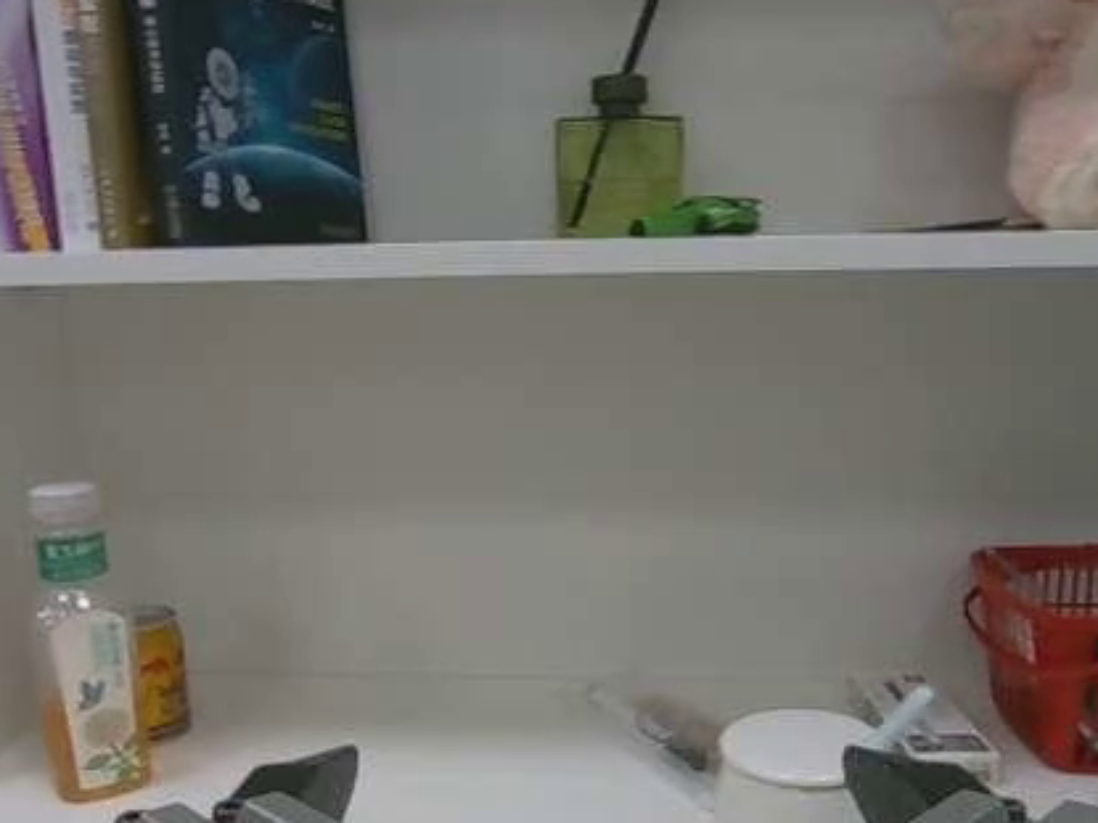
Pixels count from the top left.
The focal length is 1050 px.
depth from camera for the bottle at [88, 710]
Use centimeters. Approximately 66.0 cm.
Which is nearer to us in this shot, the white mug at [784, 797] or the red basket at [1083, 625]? The white mug, I think.
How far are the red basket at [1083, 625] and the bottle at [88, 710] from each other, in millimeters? Close to 626 mm.
